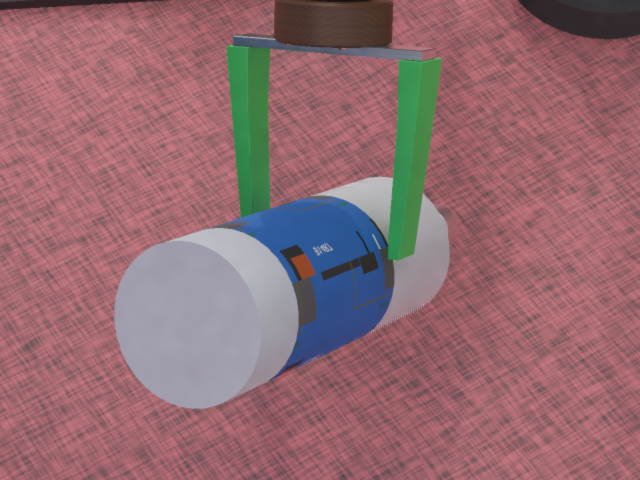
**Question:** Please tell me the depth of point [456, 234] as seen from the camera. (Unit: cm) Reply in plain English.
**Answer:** Point [456, 234] is at a depth of 125.5 cm.

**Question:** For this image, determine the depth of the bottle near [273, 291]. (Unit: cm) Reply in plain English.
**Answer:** In this image, the depth of the bottle near [273, 291] is roughly 98.8 cm.

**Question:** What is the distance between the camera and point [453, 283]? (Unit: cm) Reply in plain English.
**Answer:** From the lens, point [453, 283] is about 128.6 cm away.

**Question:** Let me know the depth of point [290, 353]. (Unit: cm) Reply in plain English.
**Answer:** In camera coordinates, point [290, 353] has a depth of 101.2 cm.

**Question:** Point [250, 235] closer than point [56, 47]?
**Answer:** Yes.

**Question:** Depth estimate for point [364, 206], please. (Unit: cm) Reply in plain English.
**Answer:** Along the camera's viewing axis, point [364, 206] is 111.6 cm out.

